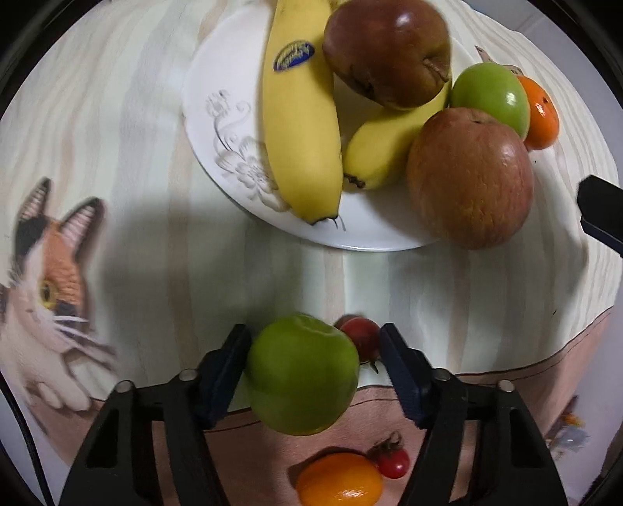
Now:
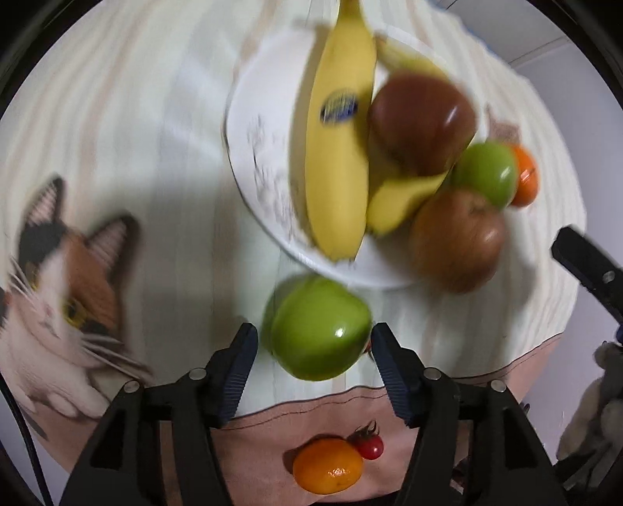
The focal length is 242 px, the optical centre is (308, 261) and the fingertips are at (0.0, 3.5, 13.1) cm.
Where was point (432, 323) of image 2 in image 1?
[461, 298]
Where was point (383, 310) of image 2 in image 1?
[393, 282]
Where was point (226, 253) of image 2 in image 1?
[181, 221]
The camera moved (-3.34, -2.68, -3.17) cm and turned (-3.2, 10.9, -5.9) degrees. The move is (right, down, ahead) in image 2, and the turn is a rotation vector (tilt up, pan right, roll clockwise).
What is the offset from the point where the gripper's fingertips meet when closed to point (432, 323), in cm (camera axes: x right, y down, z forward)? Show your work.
Match in image 1: (461, 298)
Lens distortion: large, but it has little effect on this depth
Corrected for the turn = (461, 298) rotated by (3.2, -10.9, 5.9) degrees = (399, 293)
Disparity in x = 399 - 432 = -33 px
Pixels from centre = 399 - 308 = 91 px
Depth = (focal length · move right - pixels from centre · move ahead) / disparity = (242 · (-3.34) - 91 · (-3.17)) / (-33) = (-808.28 - (-288.47)) / (-33) = -519.81 / (-33) = 15.8 cm
Right of the camera ≈ 9.2 cm
Down from the camera ≈ 4.5 cm
Offset = (right, down, depth) - fingertips = (9.2, 4.5, 15.8) - (0.0, 3.5, 13.1) = (9.2, 1.0, 2.7) cm
Would closing now pinch that exact spot? no
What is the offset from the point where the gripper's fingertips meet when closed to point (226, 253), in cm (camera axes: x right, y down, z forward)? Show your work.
Match in image 1: (181, 221)
Lens distortion: too large to triangulate
Depth by eye ≈ 11.9 cm
Right of the camera ≈ -4.2 cm
Down from the camera ≈ -0.5 cm
Offset = (right, down, depth) - fingertips = (-4.2, -0.5, 11.9) - (0.0, 3.5, 13.1) = (-4.2, -4.0, -1.2) cm
Would closing now pinch that exact spot? no
